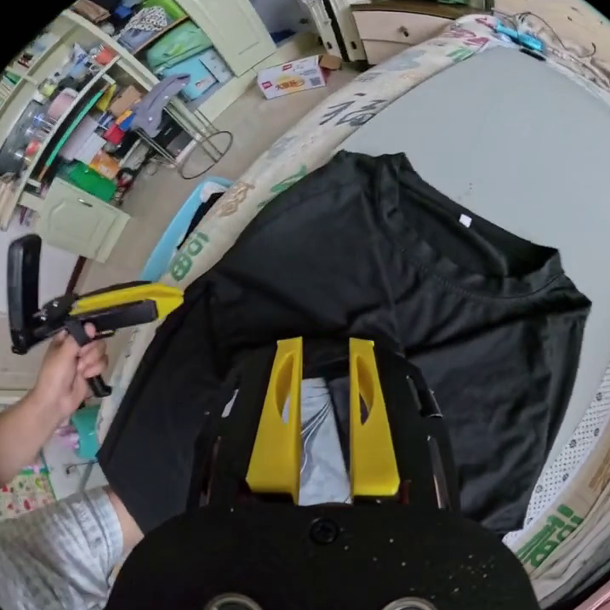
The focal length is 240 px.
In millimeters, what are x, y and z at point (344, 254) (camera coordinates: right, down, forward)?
(43, -56, 265)

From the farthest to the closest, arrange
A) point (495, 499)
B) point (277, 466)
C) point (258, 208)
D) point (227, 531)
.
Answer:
point (258, 208), point (495, 499), point (277, 466), point (227, 531)

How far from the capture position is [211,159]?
1.373 m

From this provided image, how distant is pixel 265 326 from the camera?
0.274 metres

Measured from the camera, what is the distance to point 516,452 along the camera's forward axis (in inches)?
5.98

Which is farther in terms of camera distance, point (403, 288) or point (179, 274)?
point (179, 274)

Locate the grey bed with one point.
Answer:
[514, 145]

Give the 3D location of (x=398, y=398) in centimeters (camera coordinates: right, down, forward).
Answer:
(3.3, 3.2, 7.6)

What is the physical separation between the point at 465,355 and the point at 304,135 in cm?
42.4

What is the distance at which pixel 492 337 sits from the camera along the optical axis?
192 mm

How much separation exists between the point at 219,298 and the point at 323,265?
14.1 cm

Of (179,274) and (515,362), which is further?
(179,274)

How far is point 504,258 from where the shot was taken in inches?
8.02

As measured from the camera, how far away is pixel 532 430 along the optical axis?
0.153 meters

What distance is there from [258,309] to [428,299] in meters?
0.190

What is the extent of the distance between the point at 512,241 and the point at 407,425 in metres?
0.265

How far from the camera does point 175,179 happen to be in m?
1.458

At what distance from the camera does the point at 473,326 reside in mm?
203
